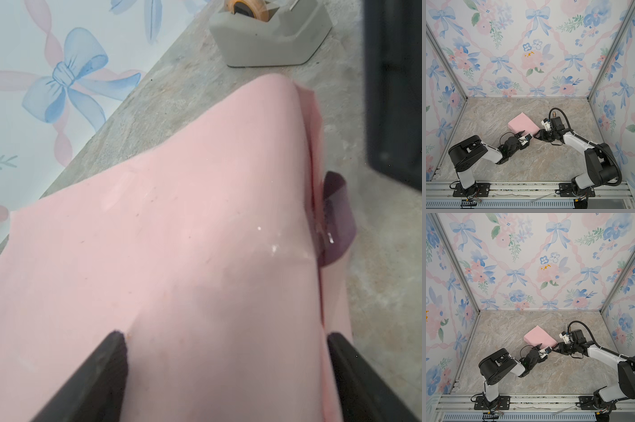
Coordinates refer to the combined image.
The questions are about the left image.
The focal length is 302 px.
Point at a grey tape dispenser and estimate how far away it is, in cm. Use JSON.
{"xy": [270, 32], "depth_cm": 27.3}
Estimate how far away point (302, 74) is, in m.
0.265
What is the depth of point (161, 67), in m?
0.470
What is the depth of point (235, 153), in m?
0.115
